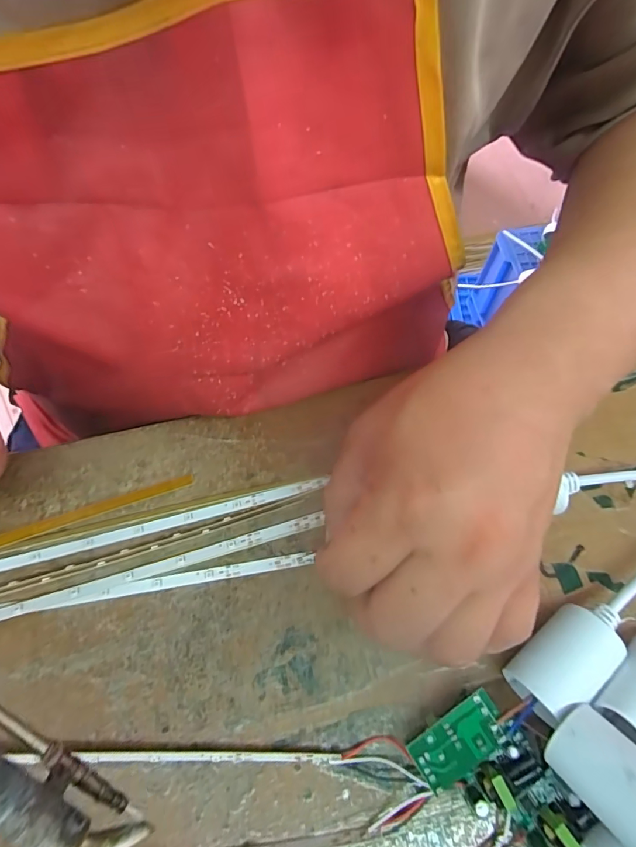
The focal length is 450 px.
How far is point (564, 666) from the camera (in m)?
0.179
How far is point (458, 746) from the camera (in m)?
0.173
